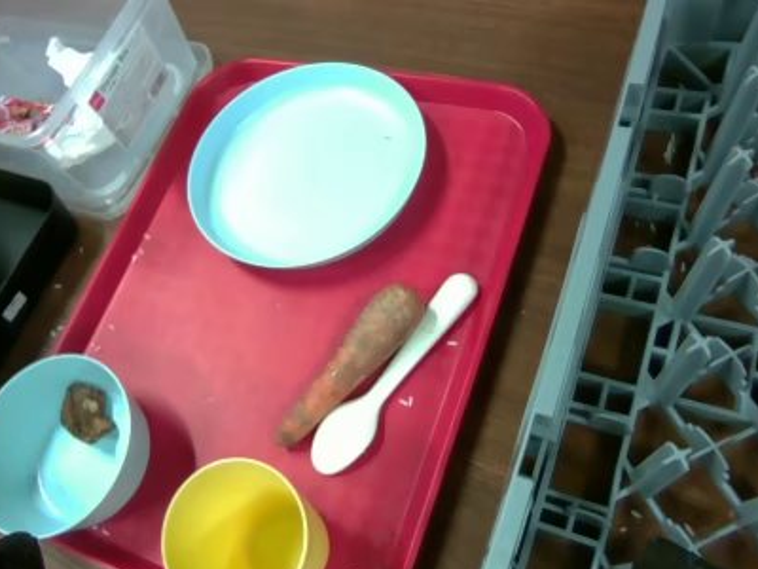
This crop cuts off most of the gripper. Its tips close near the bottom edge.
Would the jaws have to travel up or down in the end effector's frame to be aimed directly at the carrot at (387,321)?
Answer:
It's down.
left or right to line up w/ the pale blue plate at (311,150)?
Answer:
Confirmed: left.
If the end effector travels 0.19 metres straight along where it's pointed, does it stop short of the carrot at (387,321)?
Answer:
Yes
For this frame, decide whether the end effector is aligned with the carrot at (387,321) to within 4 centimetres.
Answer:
No
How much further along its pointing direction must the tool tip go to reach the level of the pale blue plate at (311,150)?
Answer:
42.7 centimetres in the pointing direction.
